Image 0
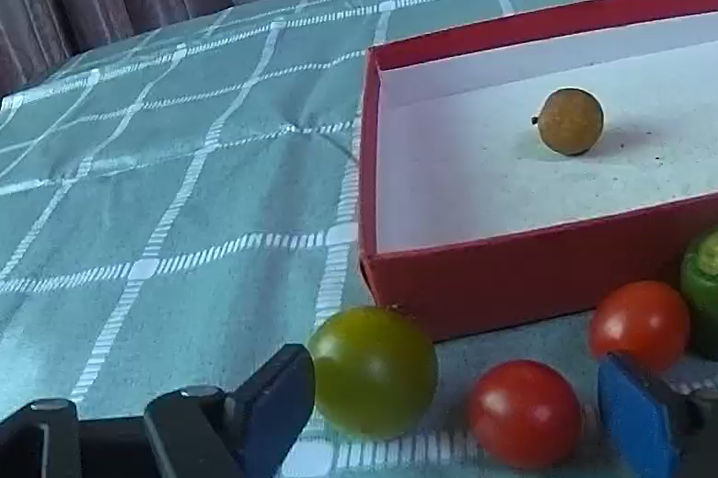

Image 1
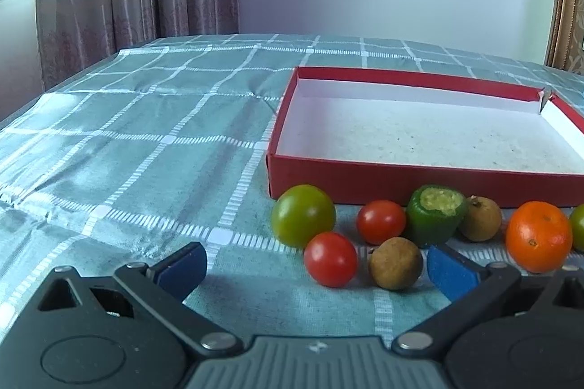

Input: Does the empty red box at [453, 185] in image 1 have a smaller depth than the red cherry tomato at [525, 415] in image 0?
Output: Nope
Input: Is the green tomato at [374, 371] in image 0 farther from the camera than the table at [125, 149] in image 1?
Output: Nope
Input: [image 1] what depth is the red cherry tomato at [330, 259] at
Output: About 15.3 centimetres
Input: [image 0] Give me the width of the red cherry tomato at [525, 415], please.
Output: About 2.6 centimetres
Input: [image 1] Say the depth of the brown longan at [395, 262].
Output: About 15.1 centimetres
